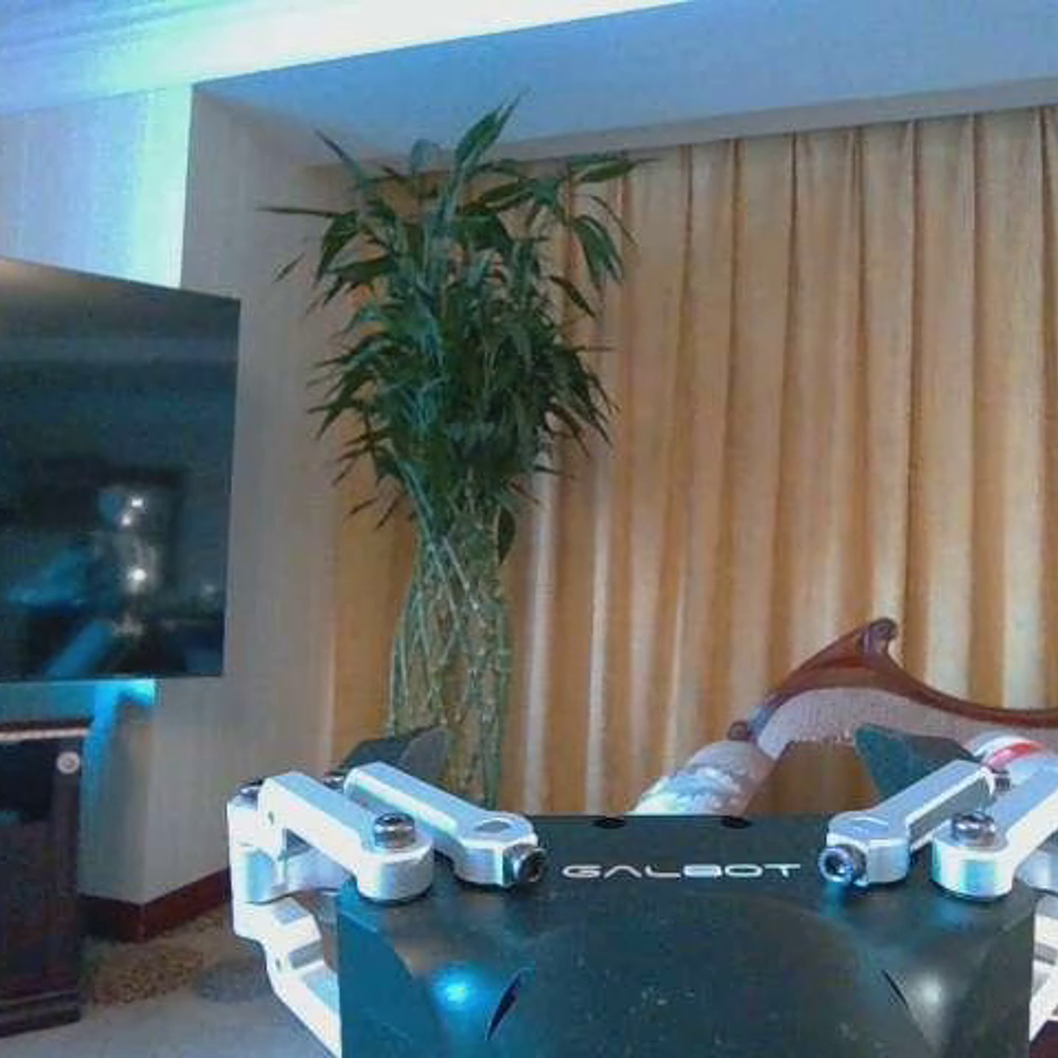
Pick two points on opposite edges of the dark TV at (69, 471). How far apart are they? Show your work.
Actual span ~ 92.6 cm
Edges: (69, 272), (69, 677)
Span in the image = 677 - 272 = 405 px
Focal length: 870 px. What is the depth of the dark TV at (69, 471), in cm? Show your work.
Depth = focal length * actual span / span in the image = 870 * 92.6 / 405 = 198.9 cm
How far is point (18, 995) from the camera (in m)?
1.785
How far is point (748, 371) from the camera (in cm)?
263.1
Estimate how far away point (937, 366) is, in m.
2.476
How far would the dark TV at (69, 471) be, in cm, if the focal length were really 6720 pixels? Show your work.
Depth = focal length * actual span / span in the image = 6720 * 92.6 / 405 = 1536.5 cm
